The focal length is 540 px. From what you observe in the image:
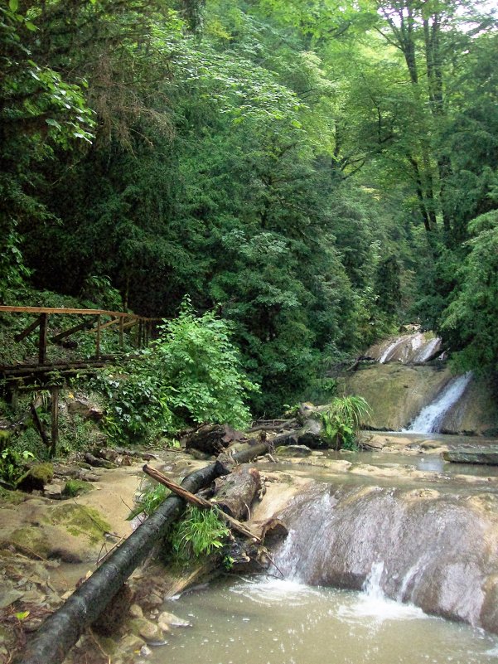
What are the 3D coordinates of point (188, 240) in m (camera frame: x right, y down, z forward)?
(-1.67, -2.52, 14.91)

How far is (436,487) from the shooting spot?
705cm

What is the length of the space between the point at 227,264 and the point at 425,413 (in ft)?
21.6

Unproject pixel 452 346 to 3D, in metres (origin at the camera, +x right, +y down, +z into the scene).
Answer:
(5.68, 0.39, 15.09)

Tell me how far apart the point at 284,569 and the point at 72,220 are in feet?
35.6

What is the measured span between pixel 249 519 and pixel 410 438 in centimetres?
694

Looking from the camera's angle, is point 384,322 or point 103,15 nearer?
point 103,15

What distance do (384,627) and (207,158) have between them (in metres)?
13.8

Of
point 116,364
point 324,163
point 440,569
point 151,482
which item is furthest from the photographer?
point 324,163

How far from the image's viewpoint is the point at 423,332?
1803cm

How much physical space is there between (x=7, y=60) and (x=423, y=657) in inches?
257

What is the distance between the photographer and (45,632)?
127 inches

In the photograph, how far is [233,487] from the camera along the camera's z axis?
6215 mm

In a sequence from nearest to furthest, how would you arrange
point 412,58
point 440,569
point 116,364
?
point 440,569, point 116,364, point 412,58

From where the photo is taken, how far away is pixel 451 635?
422 centimetres

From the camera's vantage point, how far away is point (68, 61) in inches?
295

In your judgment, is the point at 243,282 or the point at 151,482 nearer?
the point at 151,482

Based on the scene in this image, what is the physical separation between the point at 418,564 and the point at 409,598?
0.37m

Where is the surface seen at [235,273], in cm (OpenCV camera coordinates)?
(-36, -157, 1459)

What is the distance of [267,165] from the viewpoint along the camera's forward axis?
588 inches

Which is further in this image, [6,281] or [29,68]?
[6,281]

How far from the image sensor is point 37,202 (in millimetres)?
11836

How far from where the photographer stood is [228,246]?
46.8 feet
